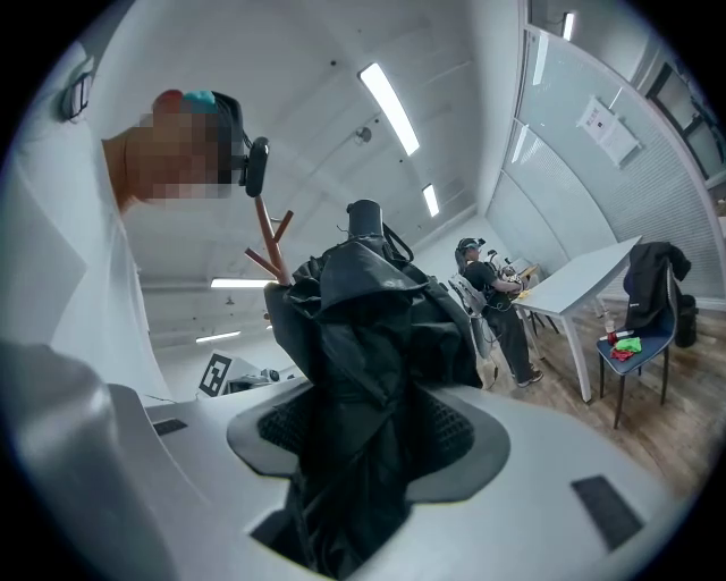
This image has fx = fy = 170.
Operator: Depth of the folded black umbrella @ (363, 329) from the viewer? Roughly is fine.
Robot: about 10 centimeters
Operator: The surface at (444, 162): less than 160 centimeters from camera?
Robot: no
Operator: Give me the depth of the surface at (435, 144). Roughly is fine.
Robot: about 282 centimeters
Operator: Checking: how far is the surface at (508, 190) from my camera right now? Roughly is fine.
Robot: about 241 centimeters
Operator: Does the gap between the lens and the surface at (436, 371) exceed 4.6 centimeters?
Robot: yes
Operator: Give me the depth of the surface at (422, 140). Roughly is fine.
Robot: about 266 centimeters
